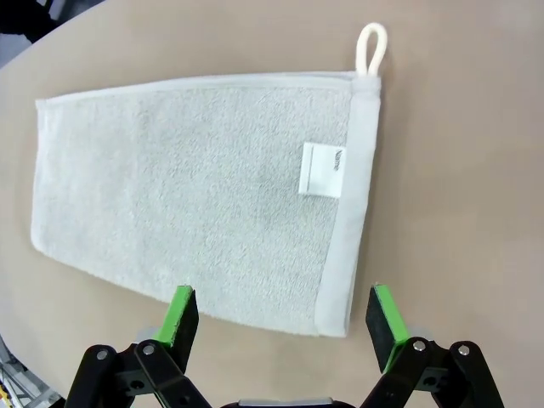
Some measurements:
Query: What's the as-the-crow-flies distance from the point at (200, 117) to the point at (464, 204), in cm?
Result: 18.8 centimeters
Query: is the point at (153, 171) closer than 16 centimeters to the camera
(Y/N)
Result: N
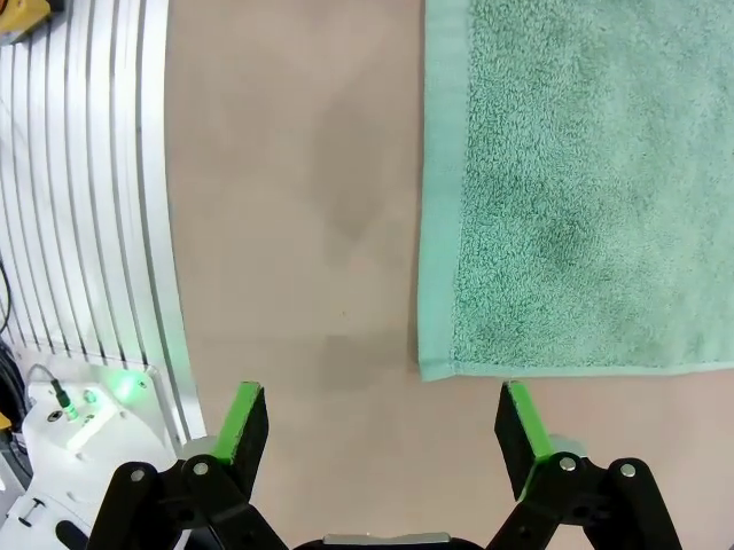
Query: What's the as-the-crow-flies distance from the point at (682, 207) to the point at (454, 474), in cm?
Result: 19.7 centimeters
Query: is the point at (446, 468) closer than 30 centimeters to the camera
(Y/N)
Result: Y
